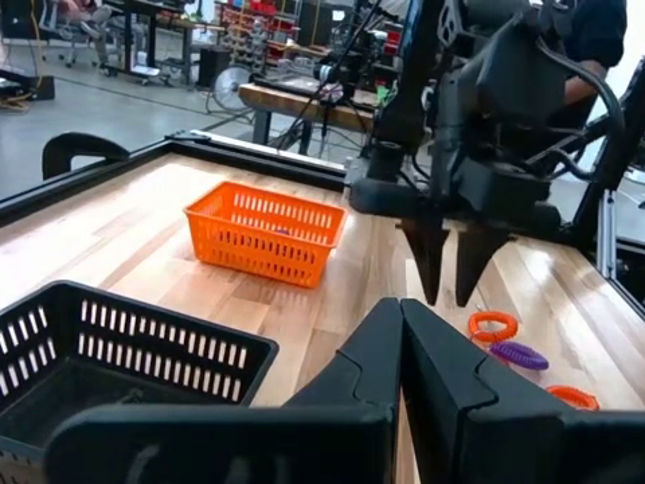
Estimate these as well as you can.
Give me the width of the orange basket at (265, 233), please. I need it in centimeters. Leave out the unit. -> 14.2
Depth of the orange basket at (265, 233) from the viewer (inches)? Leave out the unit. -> 16.4
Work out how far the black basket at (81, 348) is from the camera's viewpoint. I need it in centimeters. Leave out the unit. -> 29.3
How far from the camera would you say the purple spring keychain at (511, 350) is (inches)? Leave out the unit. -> 15.9
